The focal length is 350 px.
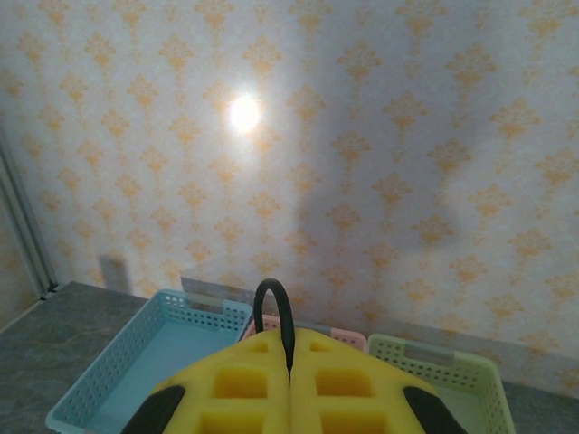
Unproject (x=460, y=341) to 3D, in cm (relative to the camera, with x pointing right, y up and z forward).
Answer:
(30.8, -23.4, 64.5)

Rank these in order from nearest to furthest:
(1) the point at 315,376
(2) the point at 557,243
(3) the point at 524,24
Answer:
(1) the point at 315,376 < (3) the point at 524,24 < (2) the point at 557,243

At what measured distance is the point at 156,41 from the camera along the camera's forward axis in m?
0.552

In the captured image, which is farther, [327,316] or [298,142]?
[327,316]

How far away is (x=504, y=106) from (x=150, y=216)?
2.096 ft

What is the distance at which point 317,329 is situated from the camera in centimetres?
64.5

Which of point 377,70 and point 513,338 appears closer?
point 377,70

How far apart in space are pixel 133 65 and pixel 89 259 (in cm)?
47.6

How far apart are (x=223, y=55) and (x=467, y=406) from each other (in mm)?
696

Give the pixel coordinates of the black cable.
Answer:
(284, 312)

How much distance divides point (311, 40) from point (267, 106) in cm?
11.6

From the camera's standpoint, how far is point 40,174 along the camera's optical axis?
74.5cm

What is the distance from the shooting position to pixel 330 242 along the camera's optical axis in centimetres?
62.9

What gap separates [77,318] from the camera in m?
0.758

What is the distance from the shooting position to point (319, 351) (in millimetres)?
80

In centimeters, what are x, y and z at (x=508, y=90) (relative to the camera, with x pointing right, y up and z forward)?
(28.0, 16.0, 45.4)

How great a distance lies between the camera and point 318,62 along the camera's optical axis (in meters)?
0.503

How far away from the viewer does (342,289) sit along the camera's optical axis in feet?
2.186
